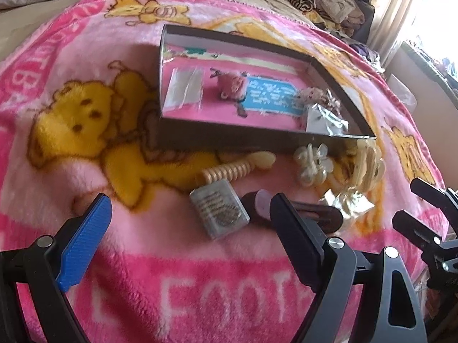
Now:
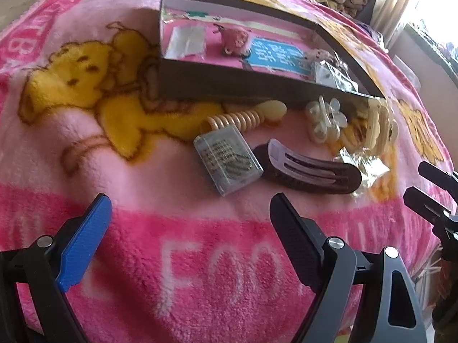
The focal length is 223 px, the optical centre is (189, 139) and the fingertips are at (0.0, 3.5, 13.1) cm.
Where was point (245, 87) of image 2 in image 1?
[238, 138]
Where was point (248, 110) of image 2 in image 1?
[240, 160]
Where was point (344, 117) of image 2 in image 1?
[330, 162]
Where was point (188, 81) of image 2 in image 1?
[185, 135]
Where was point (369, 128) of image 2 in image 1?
[357, 167]
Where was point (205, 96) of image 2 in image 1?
[200, 147]
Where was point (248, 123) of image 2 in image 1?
[239, 173]
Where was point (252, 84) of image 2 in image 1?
[244, 135]
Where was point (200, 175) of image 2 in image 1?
[194, 222]
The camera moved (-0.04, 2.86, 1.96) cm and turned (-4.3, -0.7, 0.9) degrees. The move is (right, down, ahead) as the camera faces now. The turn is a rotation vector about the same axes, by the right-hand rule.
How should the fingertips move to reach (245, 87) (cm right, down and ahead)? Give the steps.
In image 1: (238, 138)
Lens distortion: too large to triangulate
Depth by eye ≈ 18.2 cm
Right of the camera ≈ 4.8 cm
Down from the camera ≈ -4.4 cm
Offset = (right, down, depth) - fingertips = (4.8, -4.4, 18.2) - (0.0, 3.5, 13.1) = (4.8, -7.9, 5.1) cm
Is that point where the fingertips would close? no
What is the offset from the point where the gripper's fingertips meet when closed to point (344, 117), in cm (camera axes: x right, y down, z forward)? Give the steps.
In image 1: (330, 162)
Lens distortion: too large to triangulate
Depth by eye ≈ 17.9 cm
Right of the camera ≈ 15.2 cm
Down from the camera ≈ -2.2 cm
Offset = (right, down, depth) - fingertips = (15.2, -2.2, 17.9) - (0.0, 3.5, 13.1) = (15.2, -5.7, 4.8) cm
Is that point where the fingertips would close? no
